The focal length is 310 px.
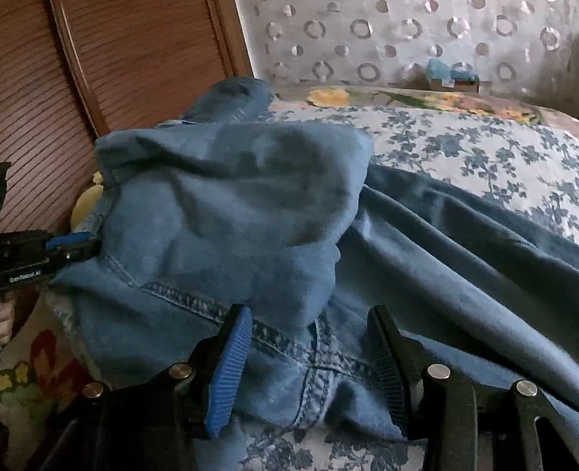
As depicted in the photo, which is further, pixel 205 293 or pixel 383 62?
pixel 383 62

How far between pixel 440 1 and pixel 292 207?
193.4 centimetres

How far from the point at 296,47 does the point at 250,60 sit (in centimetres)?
41.6

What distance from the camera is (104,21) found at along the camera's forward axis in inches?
26.57

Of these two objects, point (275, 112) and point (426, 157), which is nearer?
point (426, 157)

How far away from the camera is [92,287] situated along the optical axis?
226 mm

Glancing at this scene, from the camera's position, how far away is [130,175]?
31.3 centimetres

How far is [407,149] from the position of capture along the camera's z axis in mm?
323

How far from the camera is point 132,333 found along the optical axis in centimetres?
19.2

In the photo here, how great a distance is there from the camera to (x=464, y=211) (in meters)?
0.21

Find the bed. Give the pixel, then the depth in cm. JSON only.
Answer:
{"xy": [485, 156], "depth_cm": 28.9}

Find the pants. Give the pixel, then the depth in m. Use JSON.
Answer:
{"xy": [222, 216], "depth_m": 0.240}

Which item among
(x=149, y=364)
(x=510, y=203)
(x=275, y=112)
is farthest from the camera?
(x=275, y=112)

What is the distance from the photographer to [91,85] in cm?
72.4

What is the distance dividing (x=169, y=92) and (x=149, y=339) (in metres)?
1.07

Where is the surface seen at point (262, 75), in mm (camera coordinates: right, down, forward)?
(-221, -1233, 2186)

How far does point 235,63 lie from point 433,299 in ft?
4.76

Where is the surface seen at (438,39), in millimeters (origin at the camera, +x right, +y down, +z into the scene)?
(886, -1205, 1462)

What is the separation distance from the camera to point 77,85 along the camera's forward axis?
68.1 centimetres
